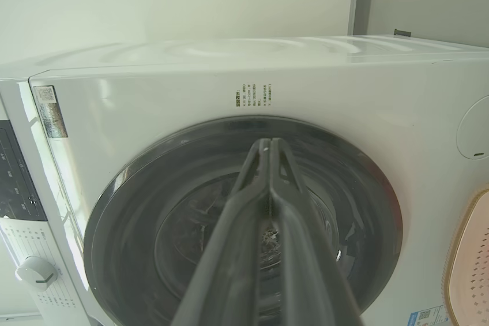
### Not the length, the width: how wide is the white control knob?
Roughly 5.7 centimeters.

